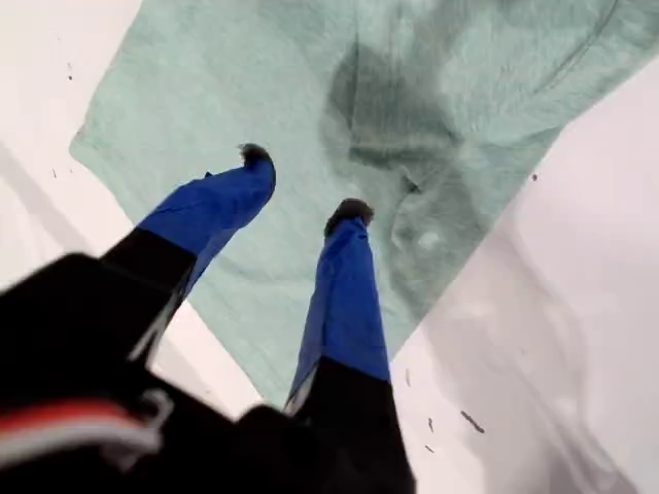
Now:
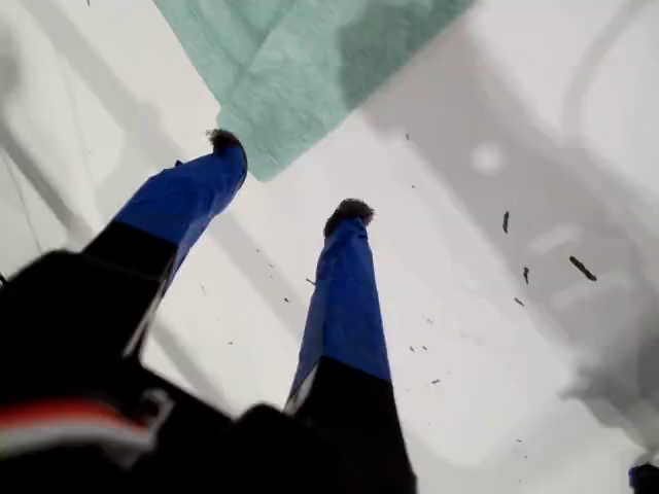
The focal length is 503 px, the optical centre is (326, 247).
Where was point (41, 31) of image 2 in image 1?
[19, 200]
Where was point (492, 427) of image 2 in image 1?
out of view
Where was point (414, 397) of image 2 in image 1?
out of view
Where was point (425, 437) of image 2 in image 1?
out of view
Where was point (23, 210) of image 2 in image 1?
out of view
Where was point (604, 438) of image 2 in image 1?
out of view
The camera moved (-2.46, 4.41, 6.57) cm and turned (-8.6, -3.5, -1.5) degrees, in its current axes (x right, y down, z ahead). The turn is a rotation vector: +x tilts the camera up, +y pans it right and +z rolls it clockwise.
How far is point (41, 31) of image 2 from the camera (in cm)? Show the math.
Match in image 1: (19, 200)
Lens distortion: small
Corrected for the turn = (19, 200) rotated by (8.6, 3.5, 1.5) degrees = (55, 118)
Parallax in y = 118 - 31 = 87 px
Pixels from centre = 118 - 247 = -129 px
Depth = (focal length * move down - pixels from centre * move ahead) / parallax = (503 * 4.41 - (-129) * 6.57) / 87 = (2218.23 - (-847.53)) / 87 = 3065.76 / 87 = 35.2 cm
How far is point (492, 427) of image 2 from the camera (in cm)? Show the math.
Match in image 1: out of view, so can't triangulate
Depth by eye: about 30.2 cm
